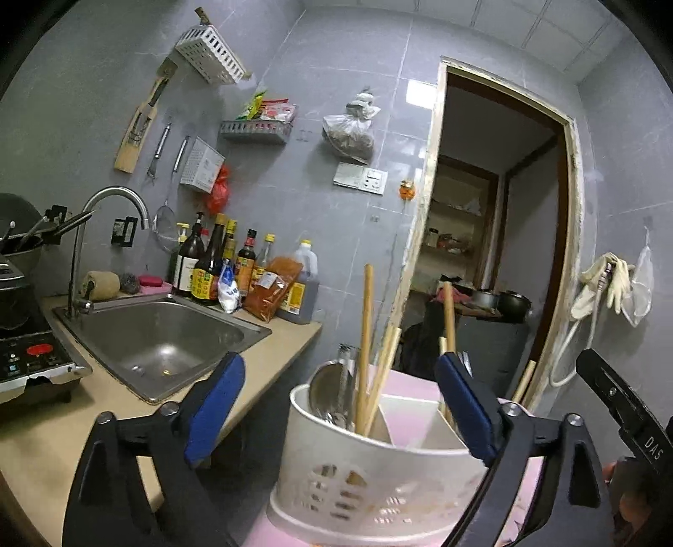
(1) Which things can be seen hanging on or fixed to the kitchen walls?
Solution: Baskets, utensils, plastic bags, a socket and gloves
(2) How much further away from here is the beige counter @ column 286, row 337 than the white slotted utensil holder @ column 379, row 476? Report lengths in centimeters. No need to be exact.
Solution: 51cm.
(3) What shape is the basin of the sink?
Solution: The basin is roughly rectangular with rounded corners.
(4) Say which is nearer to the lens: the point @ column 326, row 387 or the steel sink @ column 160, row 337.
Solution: The point @ column 326, row 387.
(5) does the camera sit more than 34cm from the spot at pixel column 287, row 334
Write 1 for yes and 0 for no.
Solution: 1
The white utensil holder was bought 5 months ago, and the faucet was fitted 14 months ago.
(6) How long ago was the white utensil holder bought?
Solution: 5 months ago
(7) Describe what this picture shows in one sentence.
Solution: A two-jawed gripper reaches toward a white utensil holder in a grey-tiled kitchen with a sink, a row of bottles and an open doorway.
